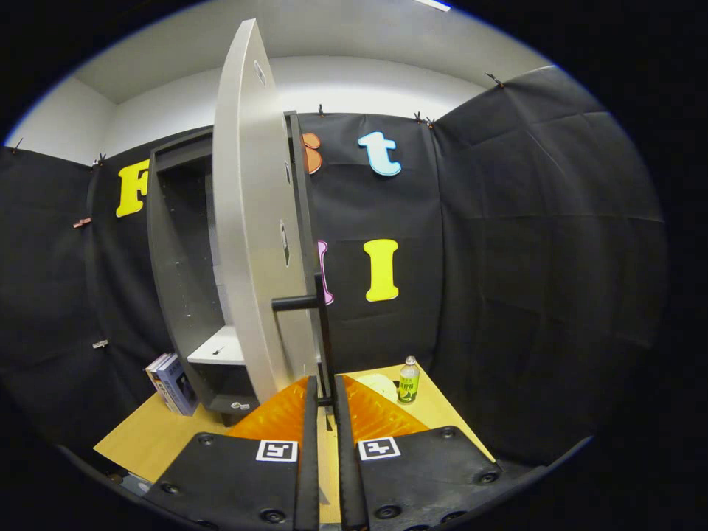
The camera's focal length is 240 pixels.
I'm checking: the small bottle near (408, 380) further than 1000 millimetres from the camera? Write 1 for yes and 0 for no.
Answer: 0
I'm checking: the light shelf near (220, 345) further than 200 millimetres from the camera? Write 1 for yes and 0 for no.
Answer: 1
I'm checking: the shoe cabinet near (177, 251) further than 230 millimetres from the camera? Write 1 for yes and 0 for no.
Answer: 1
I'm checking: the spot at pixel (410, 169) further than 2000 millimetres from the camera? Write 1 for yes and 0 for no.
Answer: 0
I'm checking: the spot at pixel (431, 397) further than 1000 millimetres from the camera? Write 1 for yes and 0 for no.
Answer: 0
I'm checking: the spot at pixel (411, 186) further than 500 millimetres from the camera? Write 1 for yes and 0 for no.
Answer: 1
